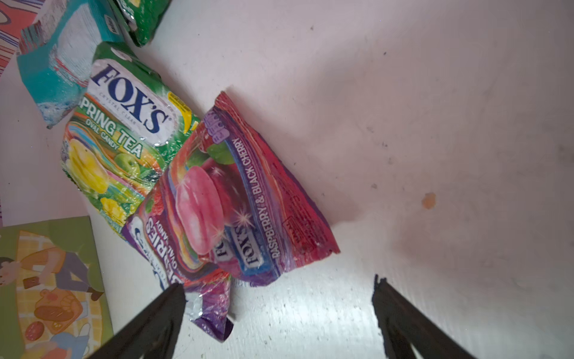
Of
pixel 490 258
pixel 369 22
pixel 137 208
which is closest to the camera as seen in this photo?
pixel 490 258

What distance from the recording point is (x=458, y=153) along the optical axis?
0.332 feet

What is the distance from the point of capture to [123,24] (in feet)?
0.609

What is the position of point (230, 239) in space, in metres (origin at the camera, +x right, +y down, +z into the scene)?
(-0.027, 0.033, 0.118)

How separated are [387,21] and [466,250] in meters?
0.122

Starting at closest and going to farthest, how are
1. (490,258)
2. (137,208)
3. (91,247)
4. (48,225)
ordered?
(490,258), (137,208), (48,225), (91,247)

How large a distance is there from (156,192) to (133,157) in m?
0.048

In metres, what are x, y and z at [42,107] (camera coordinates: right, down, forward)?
(-0.277, -0.078, 0.236)

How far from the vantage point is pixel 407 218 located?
0.112 m

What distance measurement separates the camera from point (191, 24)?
0.590 ft

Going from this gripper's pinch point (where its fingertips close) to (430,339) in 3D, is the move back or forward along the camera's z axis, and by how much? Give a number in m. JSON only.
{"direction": "back", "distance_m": 0.032}

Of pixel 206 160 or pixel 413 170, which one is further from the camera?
pixel 206 160

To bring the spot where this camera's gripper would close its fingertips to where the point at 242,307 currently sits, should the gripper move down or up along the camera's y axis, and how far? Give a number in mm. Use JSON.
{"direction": "down", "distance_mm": 47}

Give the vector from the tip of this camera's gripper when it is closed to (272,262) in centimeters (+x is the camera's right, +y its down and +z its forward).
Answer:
(-0.3, -0.5, 2.3)

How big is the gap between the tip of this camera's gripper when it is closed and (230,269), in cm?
3.9

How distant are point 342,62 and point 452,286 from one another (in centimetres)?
13.1

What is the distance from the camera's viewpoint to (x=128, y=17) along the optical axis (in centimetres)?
18.6

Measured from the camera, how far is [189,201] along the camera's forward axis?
130mm

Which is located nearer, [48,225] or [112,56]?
[112,56]

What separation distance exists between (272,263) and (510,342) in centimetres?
11.8

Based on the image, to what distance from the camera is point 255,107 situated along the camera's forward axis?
153mm

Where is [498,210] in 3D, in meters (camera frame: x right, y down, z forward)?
(0.105, 0.014, 0.095)

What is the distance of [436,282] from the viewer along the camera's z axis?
4.20 inches

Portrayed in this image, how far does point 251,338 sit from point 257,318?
1.8cm

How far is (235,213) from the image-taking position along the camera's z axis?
0.118 metres

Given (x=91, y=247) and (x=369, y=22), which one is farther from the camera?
(x=91, y=247)

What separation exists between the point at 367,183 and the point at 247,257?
0.271 ft
